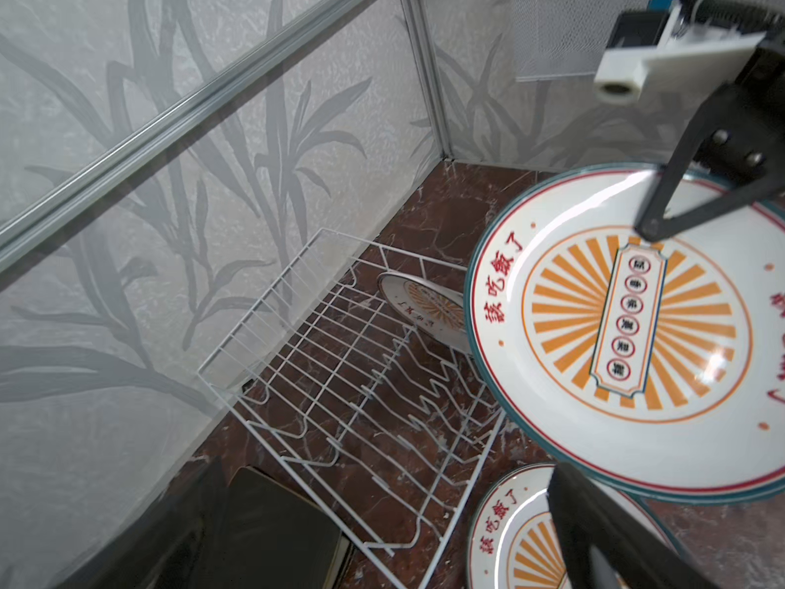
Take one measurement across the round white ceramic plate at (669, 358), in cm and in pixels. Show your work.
True size ≈ 16.8 cm
Edges: (616, 486), (704, 223)
Size in pixels = √((704 − 616)² + (486 − 223)²) = 277 px
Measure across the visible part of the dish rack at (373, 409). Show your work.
True size ≈ 49.2 cm
Edges: (279, 274), (478, 475)
Size in pixels = √((478 − 279)² + (475 − 274)²) = 283 px
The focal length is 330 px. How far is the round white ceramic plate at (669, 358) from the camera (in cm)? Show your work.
Depth = focal length × true size / size in pixels = 330 × 16.8 / 277 = 20.0 cm
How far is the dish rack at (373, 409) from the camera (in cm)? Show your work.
Depth = focal length × true size / size in pixels = 330 × 49.2 / 283 = 57.4 cm
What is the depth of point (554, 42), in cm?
59.6
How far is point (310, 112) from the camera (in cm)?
62.9
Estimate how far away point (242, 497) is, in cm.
46.5
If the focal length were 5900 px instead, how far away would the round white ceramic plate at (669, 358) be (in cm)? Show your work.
Depth = focal length × true size / size in pixels = 5900 × 16.8 / 277 = 357.8 cm
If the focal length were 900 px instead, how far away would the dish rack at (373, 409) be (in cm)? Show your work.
Depth = focal length × true size / size in pixels = 900 × 49.2 / 283 = 156.5 cm
